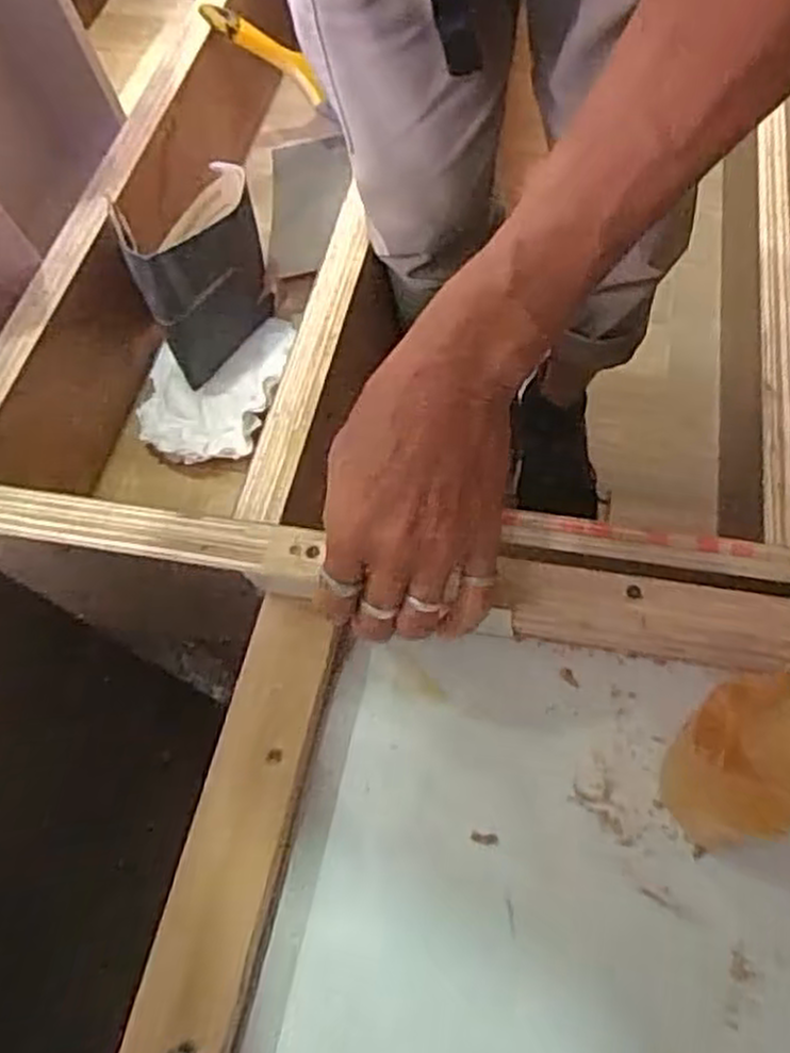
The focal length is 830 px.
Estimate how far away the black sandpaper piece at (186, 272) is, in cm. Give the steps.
Edges: (121, 212), (189, 385)
True size ≈ 17.6 cm
Size in the image = √((189 − 121)² + (385 − 212)²) = 186 px
Distance from the camera = focal length × true size ÷ size in the image = 830 × 17.6 ÷ 186 = 78.5 cm
